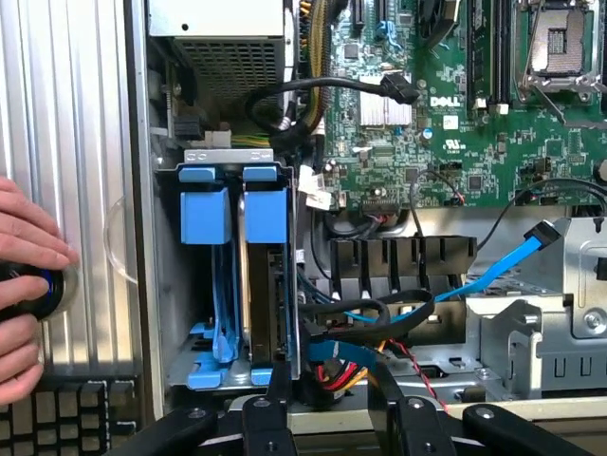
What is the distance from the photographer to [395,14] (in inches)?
12.56

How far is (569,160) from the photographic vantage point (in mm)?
335

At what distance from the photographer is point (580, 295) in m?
0.26

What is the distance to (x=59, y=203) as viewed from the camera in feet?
1.11

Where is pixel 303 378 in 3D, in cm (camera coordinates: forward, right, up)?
(20.0, 0.0, -7.8)

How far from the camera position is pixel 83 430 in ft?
1.04

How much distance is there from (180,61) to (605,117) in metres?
0.36

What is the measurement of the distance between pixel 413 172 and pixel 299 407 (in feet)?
0.72

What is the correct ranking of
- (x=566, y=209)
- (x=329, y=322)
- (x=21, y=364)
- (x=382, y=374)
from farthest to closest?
(x=566, y=209)
(x=21, y=364)
(x=329, y=322)
(x=382, y=374)

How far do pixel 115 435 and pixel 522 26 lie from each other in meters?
0.50

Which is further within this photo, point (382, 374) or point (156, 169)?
point (156, 169)

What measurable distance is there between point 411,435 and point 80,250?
346 millimetres

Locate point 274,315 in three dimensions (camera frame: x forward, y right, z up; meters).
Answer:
(0.197, -0.015, -0.044)

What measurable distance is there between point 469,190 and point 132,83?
28.1 cm

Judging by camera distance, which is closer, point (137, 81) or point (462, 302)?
point (137, 81)

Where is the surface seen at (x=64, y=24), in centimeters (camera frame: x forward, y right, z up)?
(33.0, -21.3, 18.6)

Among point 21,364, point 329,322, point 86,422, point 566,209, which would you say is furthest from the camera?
point 566,209

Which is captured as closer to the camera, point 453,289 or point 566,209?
point 453,289

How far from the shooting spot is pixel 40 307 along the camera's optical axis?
30.8cm

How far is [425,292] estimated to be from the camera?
20.4cm

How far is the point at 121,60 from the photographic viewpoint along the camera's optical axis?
13.24 inches

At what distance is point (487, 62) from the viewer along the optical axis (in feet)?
0.98

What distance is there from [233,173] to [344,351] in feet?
0.35
